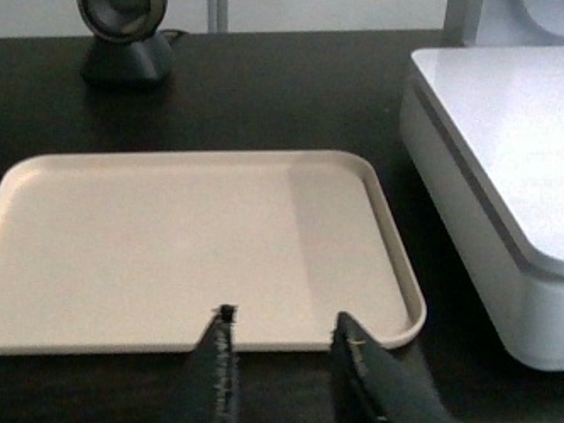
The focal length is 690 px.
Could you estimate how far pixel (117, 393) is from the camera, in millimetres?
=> 380 mm
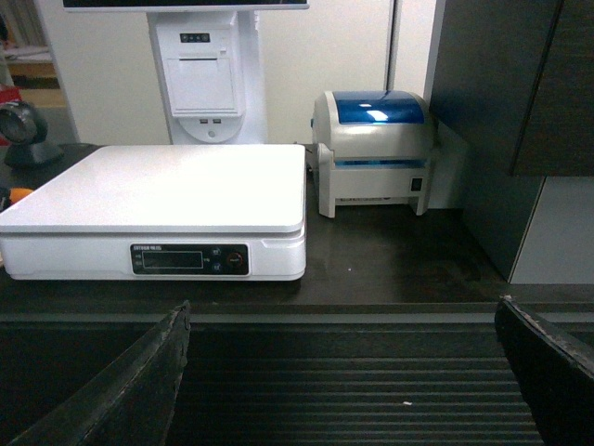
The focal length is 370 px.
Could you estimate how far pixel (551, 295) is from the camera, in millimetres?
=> 428 mm
